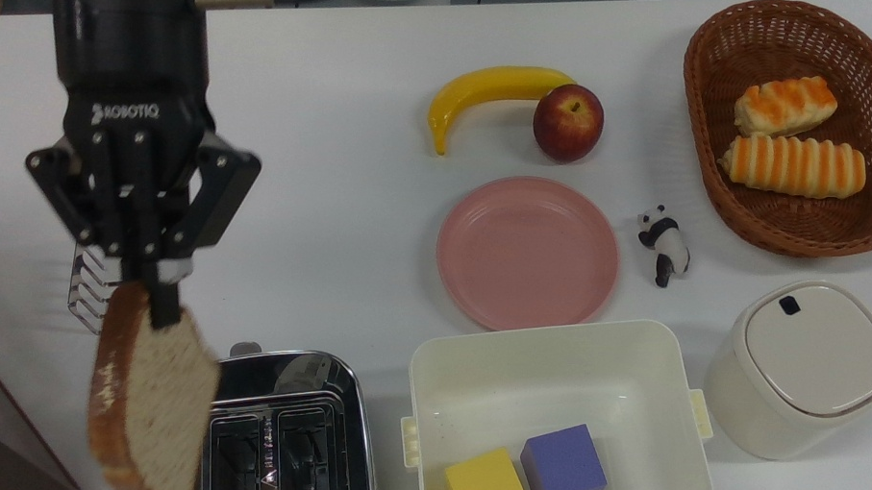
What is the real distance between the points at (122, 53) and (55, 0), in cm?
4.6
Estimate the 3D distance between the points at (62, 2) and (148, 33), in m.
0.044
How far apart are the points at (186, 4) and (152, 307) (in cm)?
15.7
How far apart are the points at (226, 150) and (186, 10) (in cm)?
7.1
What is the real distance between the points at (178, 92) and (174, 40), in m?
0.025
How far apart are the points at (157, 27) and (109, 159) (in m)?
0.073
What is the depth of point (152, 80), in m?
0.418
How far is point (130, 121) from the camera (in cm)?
44.0
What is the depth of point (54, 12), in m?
0.421
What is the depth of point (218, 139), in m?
0.439
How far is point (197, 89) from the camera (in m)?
0.437
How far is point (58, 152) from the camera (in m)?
0.463
